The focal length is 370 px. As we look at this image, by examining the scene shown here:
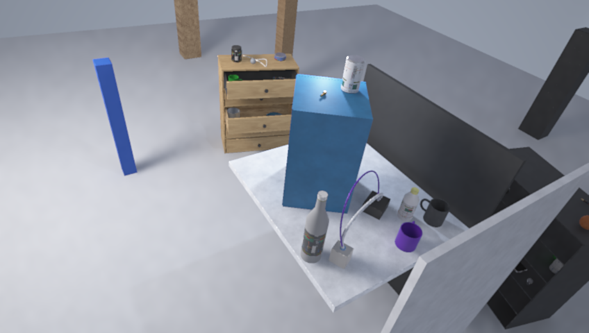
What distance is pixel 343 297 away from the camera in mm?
1192

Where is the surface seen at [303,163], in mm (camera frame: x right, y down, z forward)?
(34, -11, 1337)

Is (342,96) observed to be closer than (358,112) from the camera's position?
No

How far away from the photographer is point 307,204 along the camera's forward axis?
1.468 metres

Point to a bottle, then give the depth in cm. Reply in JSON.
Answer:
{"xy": [315, 231], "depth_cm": 117.7}

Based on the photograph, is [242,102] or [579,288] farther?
[242,102]

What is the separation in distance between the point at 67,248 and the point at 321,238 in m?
1.701

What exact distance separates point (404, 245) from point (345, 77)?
65.2 centimetres

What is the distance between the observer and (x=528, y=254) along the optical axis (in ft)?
6.050

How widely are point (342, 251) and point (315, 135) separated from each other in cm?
40.9

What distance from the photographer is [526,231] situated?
1086 millimetres

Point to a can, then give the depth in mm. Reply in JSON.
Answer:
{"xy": [353, 73], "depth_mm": 1275}

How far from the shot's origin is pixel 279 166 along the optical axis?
1.683m

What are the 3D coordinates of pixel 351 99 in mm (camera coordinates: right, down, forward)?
(200, -237, 1294)

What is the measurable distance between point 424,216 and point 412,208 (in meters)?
0.098

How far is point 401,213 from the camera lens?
4.837 feet

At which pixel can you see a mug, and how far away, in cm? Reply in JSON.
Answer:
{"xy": [434, 215], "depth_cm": 144.3}

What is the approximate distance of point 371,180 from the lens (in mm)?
1665

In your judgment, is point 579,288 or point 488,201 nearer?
point 488,201
